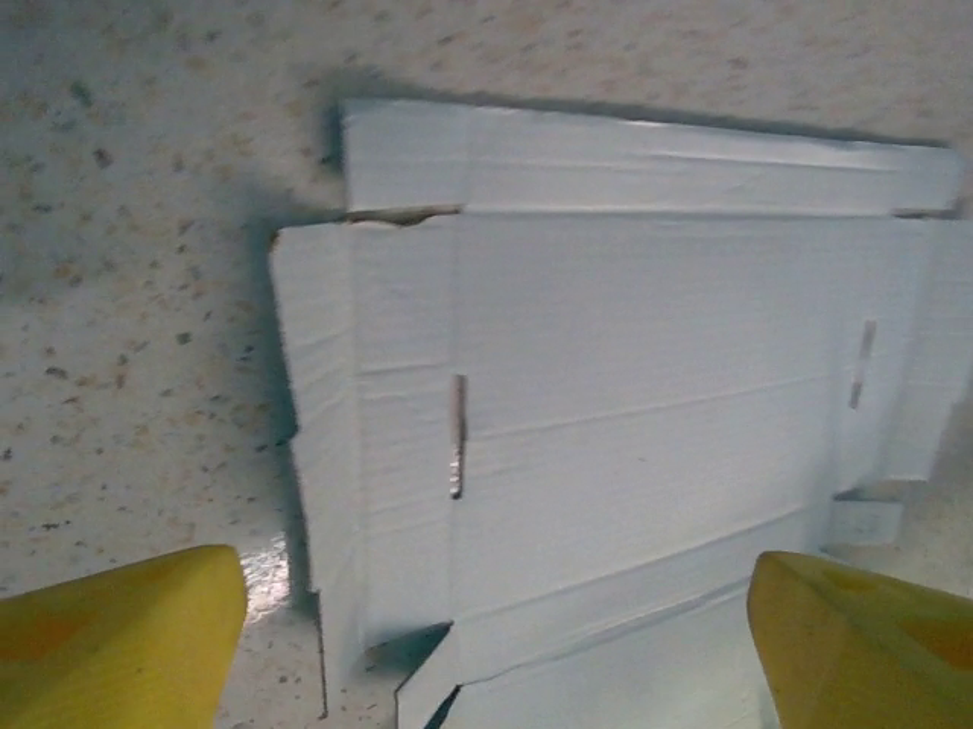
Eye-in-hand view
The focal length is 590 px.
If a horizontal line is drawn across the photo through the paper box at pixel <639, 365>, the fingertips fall below it.
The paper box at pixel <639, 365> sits 4.8 inches from the gripper's fingertips.
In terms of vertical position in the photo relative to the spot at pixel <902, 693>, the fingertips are further up.
